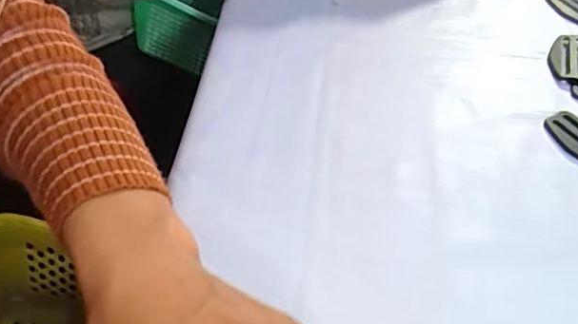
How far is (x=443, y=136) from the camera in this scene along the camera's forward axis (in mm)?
361

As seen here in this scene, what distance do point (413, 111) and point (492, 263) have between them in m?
0.123

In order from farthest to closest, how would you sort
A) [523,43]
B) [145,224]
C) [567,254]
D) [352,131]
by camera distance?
1. [523,43]
2. [352,131]
3. [567,254]
4. [145,224]

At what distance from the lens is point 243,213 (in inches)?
12.49

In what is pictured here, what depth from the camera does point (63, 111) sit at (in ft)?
0.900

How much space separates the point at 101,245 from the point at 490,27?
0.371 metres

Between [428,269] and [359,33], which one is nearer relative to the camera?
[428,269]

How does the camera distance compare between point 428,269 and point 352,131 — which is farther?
point 352,131

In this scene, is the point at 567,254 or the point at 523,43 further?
the point at 523,43

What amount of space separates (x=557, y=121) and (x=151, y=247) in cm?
29.3

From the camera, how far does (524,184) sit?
342mm

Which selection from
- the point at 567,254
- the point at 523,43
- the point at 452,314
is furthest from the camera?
the point at 523,43

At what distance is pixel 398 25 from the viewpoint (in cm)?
46.2

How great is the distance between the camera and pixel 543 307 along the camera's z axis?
11.05 inches

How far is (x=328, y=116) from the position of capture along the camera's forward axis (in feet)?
1.225

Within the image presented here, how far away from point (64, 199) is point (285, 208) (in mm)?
125

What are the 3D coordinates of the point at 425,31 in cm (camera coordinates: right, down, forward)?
(11.0, -10.6, 44.6)

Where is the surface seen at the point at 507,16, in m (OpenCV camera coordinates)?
(0.188, -0.126, 0.473)

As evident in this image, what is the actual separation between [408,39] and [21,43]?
0.279 m

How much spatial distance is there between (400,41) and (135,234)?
289 millimetres

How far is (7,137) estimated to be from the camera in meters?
0.281

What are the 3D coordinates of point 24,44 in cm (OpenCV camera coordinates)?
(-13.7, -6.1, 29.3)

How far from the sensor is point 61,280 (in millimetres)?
426
